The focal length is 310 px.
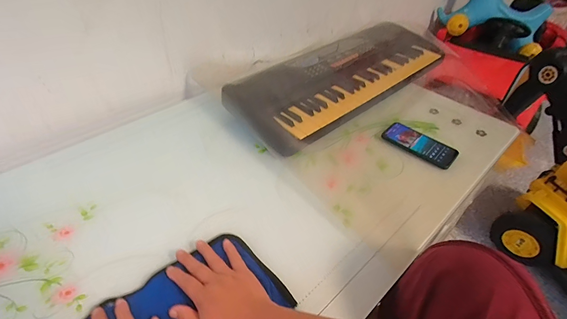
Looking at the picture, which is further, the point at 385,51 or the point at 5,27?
the point at 385,51

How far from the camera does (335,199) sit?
0.62m

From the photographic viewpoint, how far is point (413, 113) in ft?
2.75

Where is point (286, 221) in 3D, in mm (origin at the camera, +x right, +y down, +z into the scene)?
(5, 113, 567)

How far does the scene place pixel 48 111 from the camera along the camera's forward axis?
679mm

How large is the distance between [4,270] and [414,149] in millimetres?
801

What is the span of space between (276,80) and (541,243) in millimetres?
888

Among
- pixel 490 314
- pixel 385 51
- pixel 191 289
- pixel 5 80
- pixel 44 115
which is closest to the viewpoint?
pixel 490 314

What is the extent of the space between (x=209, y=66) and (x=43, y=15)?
354mm

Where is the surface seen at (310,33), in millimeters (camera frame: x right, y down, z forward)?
(93, -432, 1068)

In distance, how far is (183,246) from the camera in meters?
0.53

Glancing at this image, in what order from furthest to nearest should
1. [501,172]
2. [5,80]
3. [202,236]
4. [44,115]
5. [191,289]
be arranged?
[501,172], [44,115], [5,80], [202,236], [191,289]

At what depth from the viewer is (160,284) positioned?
0.48 m

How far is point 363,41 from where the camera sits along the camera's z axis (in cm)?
97.9

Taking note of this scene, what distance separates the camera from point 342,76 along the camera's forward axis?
852 millimetres

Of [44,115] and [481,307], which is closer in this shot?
[481,307]

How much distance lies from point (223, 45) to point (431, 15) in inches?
44.57

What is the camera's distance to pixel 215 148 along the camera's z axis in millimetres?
706

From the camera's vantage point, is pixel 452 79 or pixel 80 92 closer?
pixel 80 92

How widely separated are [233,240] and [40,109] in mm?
518

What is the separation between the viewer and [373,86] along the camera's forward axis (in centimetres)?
83.7

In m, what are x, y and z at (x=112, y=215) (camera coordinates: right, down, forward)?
(-0.319, 0.104, 0.581)

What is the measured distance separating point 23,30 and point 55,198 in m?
0.33
